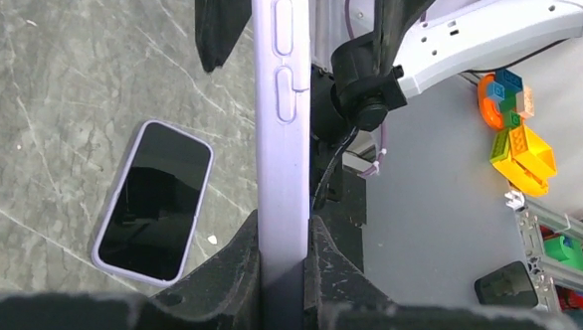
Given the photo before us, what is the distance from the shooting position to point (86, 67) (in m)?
0.422

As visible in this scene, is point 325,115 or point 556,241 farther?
point 556,241

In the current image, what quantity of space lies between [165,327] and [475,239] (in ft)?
2.315

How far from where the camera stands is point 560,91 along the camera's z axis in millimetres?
1142

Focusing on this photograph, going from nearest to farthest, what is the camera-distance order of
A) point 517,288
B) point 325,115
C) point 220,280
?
point 220,280, point 325,115, point 517,288

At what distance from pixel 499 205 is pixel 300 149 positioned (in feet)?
2.508

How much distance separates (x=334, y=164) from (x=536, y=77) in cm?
82.4

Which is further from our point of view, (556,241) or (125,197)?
(556,241)

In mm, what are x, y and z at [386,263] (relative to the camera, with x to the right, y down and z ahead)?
(120, 125, 535)

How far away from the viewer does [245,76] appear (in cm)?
53.5

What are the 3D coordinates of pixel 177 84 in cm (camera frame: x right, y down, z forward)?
(-12.3, -8.7, 47.3)

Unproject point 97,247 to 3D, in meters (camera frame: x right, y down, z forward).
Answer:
(-0.157, 0.067, 0.352)

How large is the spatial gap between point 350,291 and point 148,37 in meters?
0.460

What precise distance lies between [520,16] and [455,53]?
6.4 centimetres

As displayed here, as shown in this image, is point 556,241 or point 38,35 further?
point 556,241

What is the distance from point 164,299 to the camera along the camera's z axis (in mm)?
76

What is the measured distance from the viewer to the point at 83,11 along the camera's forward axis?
44.6cm

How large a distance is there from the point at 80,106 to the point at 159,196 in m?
0.110

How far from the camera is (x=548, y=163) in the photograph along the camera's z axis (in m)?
0.807

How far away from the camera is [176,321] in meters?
0.042

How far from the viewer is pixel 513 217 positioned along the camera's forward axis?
0.771 metres

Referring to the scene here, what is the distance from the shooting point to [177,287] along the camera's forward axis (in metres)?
0.084

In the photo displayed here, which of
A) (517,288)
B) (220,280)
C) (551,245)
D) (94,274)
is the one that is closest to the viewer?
(220,280)
